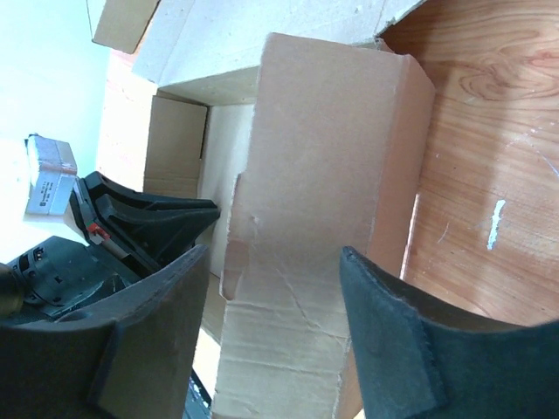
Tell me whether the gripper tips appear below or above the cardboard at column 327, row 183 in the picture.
Below
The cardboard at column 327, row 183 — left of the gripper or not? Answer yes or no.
No
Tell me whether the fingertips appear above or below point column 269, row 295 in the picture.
Above
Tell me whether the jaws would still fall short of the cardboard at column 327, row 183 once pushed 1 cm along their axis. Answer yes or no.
Yes
